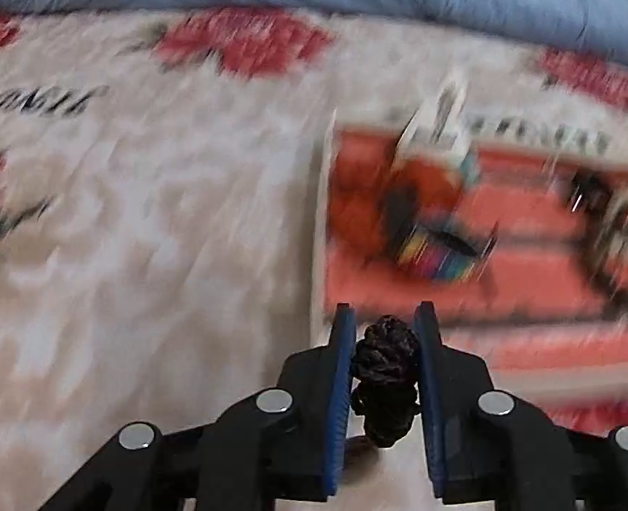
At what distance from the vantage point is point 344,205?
28.8cm

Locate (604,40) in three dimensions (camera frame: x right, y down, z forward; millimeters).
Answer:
(523, -388, 626)

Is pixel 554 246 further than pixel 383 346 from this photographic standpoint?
Yes

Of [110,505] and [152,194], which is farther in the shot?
[152,194]

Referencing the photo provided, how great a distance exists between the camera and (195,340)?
23.8cm

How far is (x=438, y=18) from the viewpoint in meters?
0.659

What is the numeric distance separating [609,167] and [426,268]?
263mm

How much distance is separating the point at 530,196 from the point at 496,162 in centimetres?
4.7

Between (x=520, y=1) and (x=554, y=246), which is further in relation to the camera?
(x=520, y=1)

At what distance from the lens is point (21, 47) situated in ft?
1.814

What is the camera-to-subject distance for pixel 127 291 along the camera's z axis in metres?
0.257

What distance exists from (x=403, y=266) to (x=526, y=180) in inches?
6.88

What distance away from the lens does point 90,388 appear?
0.211 m

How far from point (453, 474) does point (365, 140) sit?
332 mm

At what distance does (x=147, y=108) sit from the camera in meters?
0.413

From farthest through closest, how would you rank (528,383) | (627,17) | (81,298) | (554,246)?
(627,17), (554,246), (81,298), (528,383)

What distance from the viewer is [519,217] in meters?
0.328

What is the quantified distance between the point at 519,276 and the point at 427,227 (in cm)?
8.5

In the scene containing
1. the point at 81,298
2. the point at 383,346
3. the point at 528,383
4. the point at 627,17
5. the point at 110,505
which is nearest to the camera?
the point at 110,505

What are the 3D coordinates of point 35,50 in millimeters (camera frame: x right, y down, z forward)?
(-443, -290, 540)

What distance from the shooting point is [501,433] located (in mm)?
67

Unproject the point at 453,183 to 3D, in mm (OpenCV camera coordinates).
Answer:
(90, -46, 279)

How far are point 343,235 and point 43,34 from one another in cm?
67.0
